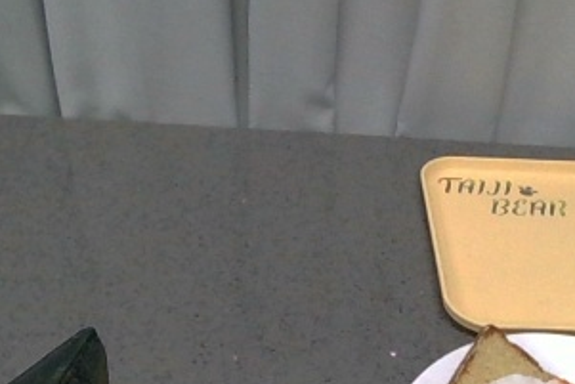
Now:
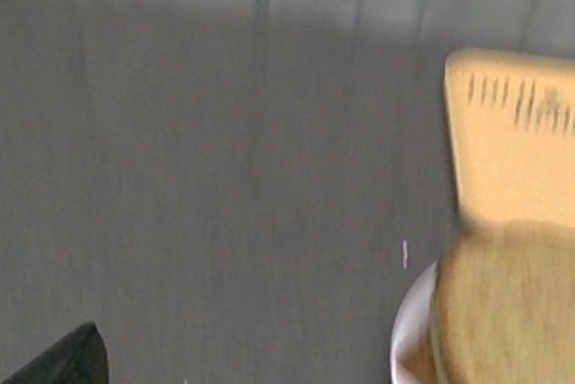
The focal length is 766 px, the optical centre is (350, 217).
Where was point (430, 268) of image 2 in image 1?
[420, 373]
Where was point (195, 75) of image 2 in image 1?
[180, 197]
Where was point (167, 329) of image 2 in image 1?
out of view
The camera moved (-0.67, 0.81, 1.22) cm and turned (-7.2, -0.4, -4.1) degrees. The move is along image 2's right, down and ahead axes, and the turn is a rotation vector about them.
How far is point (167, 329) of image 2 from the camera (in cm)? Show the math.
Same point in image 1: out of view, so can't triangulate
Depth ≈ 38.6 cm
